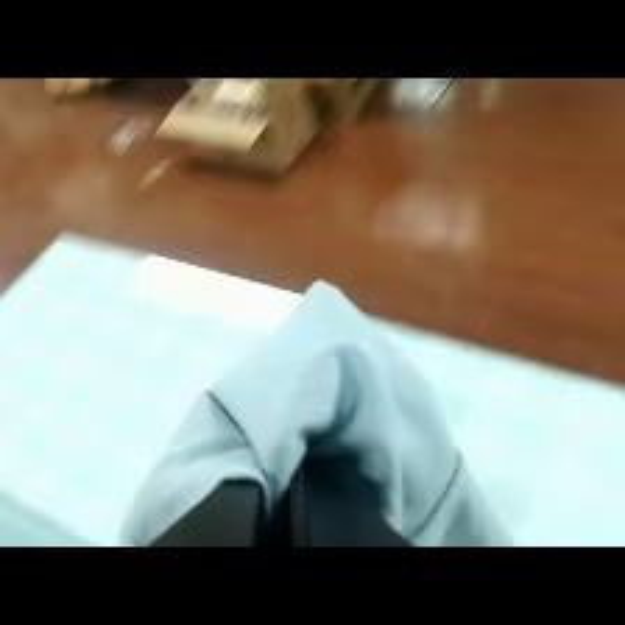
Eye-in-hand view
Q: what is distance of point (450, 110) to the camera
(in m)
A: about 0.948 m
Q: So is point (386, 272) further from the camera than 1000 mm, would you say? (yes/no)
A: no
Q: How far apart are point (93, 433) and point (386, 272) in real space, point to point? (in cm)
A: about 39.3 cm
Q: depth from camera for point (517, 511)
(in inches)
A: about 22.0 in
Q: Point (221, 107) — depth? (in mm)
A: about 965 mm
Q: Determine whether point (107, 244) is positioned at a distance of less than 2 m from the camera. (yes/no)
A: yes
